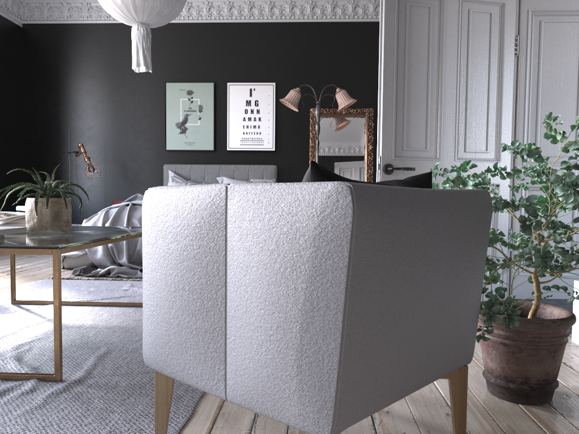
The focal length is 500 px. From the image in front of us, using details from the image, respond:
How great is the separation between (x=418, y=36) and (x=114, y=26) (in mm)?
5988

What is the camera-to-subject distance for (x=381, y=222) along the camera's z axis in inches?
41.7

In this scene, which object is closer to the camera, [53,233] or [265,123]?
[53,233]

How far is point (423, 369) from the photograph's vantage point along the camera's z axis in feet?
4.26

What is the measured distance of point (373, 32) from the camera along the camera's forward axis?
25.4 feet

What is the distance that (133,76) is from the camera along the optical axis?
7.97 m

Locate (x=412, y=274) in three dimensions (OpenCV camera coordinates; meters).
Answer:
(0.28, 0.11, 1.16)

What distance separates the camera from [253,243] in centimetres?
117

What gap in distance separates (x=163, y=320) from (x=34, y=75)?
26.5ft

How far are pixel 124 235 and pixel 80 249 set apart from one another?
0.53 metres

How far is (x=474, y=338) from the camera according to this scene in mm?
1535

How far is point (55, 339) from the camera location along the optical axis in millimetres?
2051

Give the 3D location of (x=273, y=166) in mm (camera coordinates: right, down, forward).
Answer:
(-241, -933, 7785)

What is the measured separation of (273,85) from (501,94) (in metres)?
4.64

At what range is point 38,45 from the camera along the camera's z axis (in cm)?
802

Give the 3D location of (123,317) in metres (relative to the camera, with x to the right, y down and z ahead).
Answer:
(-1.05, 0.57, 3.19)

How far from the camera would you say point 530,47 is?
3784 millimetres

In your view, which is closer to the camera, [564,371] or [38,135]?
[564,371]

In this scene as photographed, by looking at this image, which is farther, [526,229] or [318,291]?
[526,229]

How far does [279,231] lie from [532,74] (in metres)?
3.49

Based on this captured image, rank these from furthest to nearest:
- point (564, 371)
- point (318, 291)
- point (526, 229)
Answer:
point (564, 371)
point (526, 229)
point (318, 291)

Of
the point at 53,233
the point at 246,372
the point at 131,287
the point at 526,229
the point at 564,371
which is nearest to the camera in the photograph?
the point at 246,372

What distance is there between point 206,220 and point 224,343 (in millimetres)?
314
